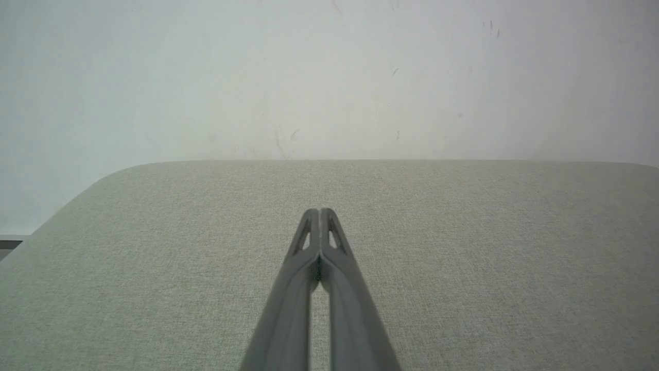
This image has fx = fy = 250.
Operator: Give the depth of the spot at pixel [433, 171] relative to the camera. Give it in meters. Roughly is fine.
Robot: 0.39
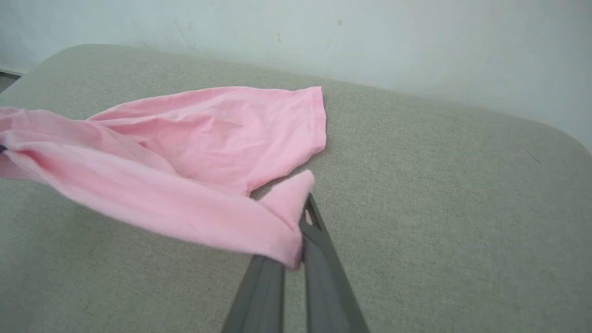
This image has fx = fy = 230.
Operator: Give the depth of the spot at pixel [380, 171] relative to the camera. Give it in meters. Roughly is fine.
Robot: 0.27
